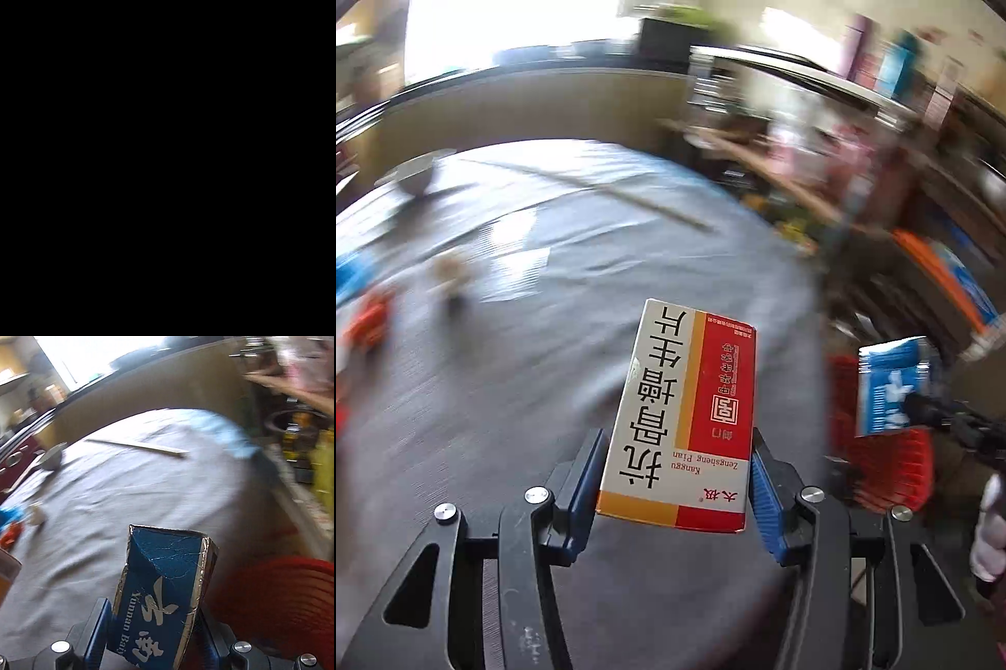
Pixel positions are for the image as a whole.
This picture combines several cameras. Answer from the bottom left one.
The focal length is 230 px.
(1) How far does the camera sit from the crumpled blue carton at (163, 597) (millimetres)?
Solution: 89
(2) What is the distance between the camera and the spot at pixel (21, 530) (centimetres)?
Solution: 44.3
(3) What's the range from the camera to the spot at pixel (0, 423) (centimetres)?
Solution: 158.7
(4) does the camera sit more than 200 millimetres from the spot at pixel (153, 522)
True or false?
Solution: true
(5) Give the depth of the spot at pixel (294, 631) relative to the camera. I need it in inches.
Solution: 9.3
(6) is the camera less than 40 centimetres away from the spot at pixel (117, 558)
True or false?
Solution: true
